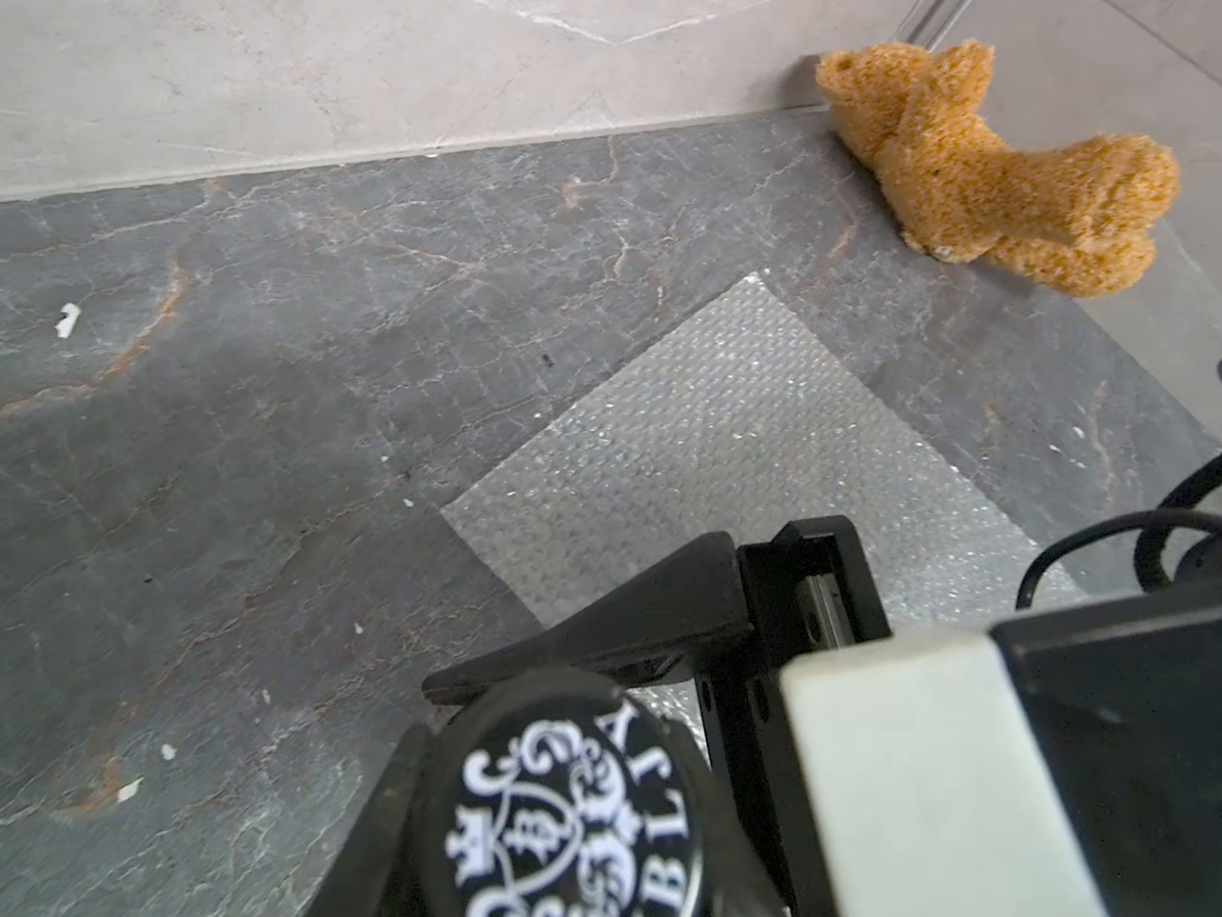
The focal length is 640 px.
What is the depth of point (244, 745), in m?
0.23
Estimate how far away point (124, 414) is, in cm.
28.0
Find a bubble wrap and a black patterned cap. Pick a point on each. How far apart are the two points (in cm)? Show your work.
Bubble wrap: pixel (724, 438), depth ≈ 38.7 cm
Black patterned cap: pixel (571, 818), depth ≈ 6.3 cm
Gap in the image plane ≈ 10.8 cm
Depth gap = 38.7 − 6.3 = 32.4 cm
Total distance = √(gap in the image plane² + depth gap²) = √(10.8² + 32.4²) = 34.2 cm
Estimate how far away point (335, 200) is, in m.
0.39
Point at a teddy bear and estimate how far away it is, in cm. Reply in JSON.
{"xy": [1002, 169], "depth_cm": 50.5}
